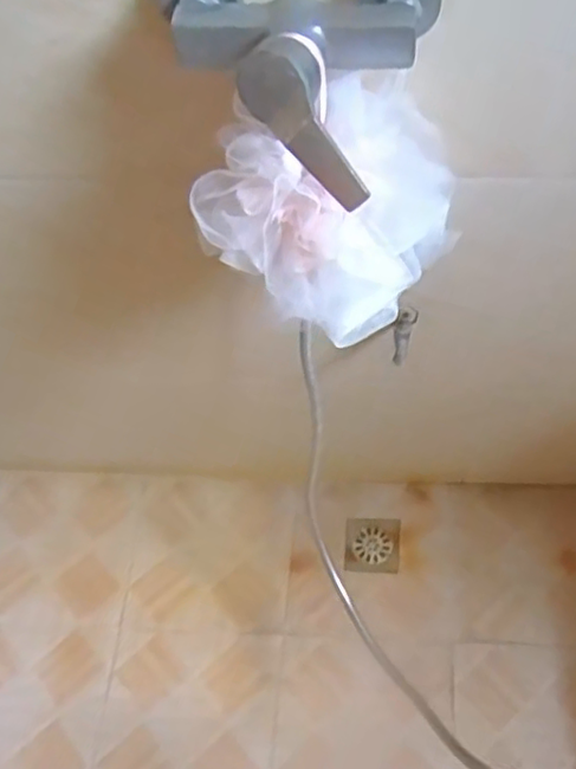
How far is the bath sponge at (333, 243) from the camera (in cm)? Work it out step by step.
Edges: (342, 74), (342, 349)
True size ≈ 22.3 cm
Size in the image = 349 - 74 = 275 px
Focal length ≈ 730 px
Depth = focal length * true size / size in the image = 730 * 22.3 / 275 = 59.2 cm
